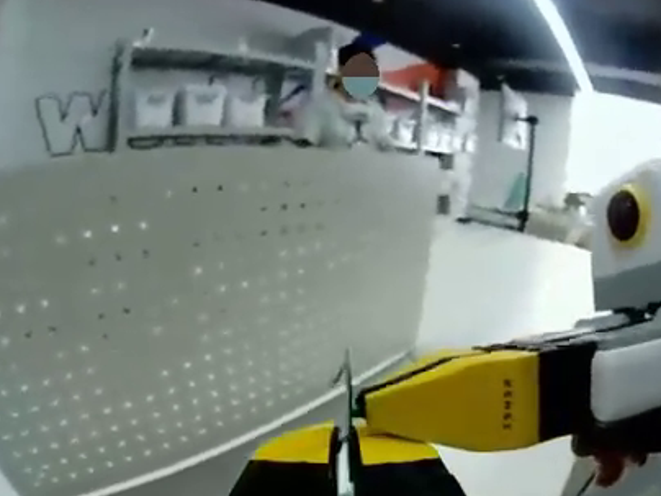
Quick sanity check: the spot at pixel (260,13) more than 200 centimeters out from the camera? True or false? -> true
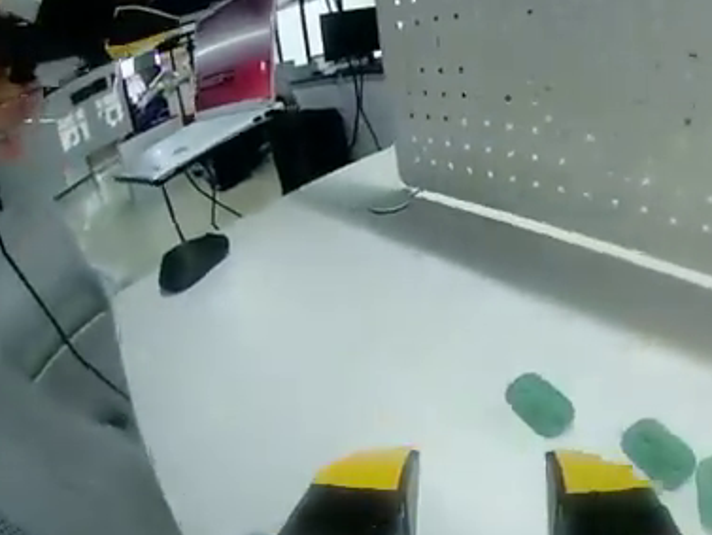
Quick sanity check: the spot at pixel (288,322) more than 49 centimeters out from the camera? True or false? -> false
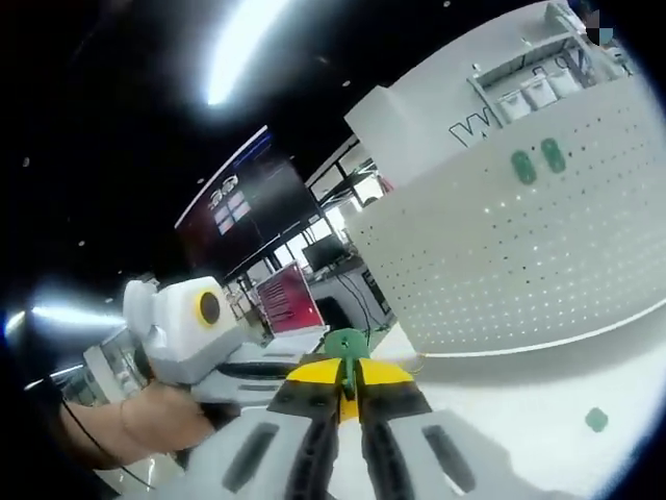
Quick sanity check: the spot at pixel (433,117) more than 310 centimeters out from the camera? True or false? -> false
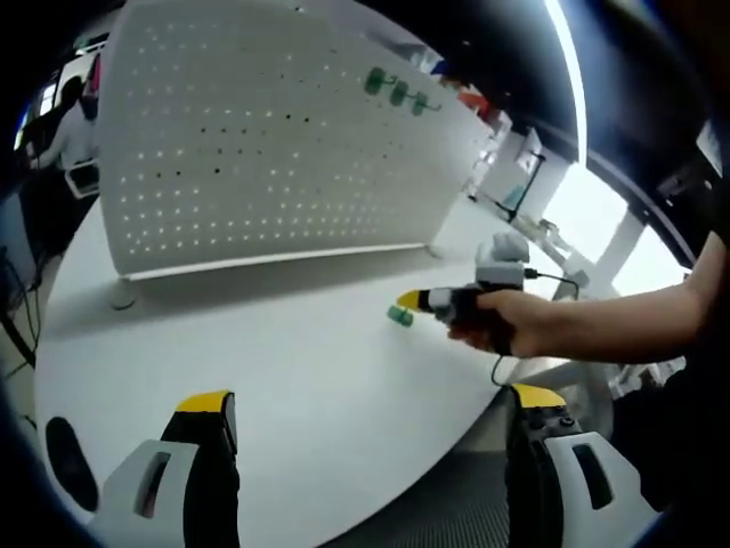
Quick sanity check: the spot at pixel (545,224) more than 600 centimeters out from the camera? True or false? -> false
